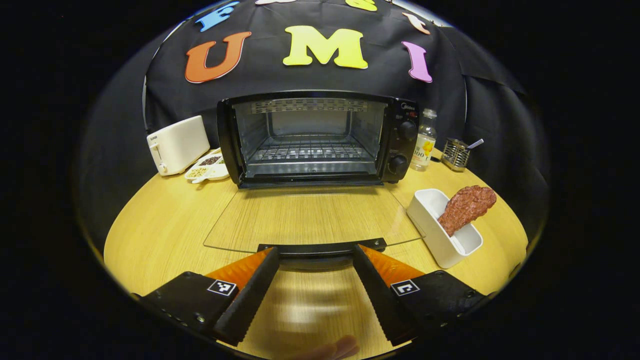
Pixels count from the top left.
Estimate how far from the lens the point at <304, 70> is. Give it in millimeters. It's roughly 427 millimeters from the lens.
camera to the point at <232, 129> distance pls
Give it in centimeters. That's 20.8 centimeters.
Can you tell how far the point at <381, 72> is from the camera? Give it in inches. 17.6 inches from the camera.
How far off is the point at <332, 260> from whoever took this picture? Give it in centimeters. Its depth is about 14.5 centimeters.
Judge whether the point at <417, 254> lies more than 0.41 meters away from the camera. No
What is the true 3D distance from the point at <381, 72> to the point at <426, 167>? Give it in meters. It comes to 0.461 meters.
